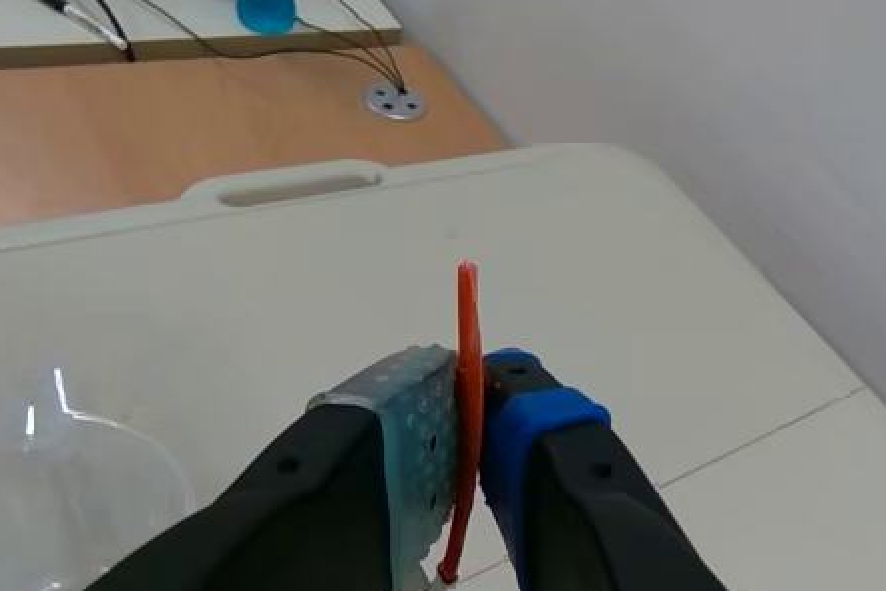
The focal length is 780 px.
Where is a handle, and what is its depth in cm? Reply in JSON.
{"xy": [281, 186], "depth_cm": 48.4}
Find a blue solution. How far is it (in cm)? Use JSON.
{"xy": [263, 2], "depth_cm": 93.2}
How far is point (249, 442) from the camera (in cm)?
36.1
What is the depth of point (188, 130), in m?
0.811
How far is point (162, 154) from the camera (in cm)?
77.7
